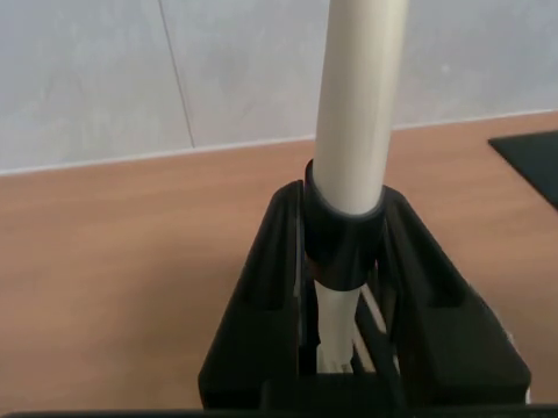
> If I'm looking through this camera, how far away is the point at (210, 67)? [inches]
23.4 in
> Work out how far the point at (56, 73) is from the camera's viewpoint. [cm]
56.3 cm
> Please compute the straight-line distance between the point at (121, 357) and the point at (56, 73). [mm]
413 mm
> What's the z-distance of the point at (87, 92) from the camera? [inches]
23.2 in
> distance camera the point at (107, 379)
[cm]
37.2 cm
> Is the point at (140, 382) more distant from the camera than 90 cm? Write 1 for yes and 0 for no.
0
